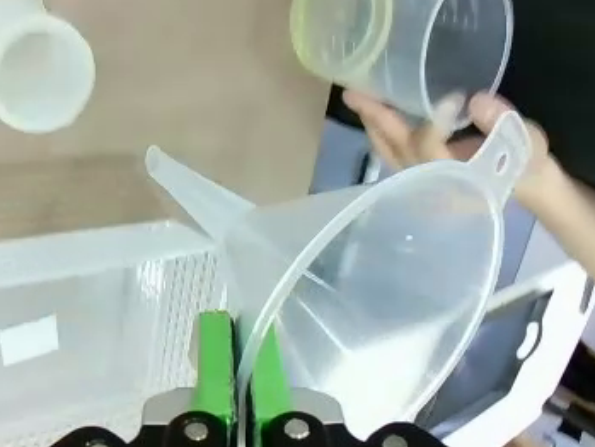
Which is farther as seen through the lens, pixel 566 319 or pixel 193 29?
pixel 566 319

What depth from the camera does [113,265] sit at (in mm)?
408

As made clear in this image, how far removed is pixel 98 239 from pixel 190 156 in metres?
0.107

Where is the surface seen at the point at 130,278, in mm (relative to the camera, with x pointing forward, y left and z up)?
(513, 141, -48)

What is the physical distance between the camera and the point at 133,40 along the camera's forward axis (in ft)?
1.394

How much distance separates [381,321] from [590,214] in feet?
1.271

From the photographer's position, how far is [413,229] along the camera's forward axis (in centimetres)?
16.9

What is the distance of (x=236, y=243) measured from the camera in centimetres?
16.7

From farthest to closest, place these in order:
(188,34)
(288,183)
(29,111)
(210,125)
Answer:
(288,183), (210,125), (188,34), (29,111)

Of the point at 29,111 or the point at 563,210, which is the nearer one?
the point at 29,111

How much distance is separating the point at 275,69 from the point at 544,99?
233mm

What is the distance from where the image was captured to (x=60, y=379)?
0.503 m

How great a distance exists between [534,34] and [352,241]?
0.385 meters

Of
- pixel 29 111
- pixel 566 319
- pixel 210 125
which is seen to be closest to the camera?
pixel 29 111

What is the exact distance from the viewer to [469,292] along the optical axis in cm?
17.5

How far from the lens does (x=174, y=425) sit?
0.105m

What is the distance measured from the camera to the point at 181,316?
53.4cm

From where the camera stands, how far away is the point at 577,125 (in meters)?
0.478

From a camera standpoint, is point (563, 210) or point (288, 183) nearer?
point (563, 210)

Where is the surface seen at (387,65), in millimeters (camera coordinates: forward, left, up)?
(340, -52, 88)

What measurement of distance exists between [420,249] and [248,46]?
1.199 feet

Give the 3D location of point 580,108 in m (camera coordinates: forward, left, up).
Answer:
(0.471, -0.236, 0.092)

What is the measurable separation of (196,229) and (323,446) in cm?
43.3
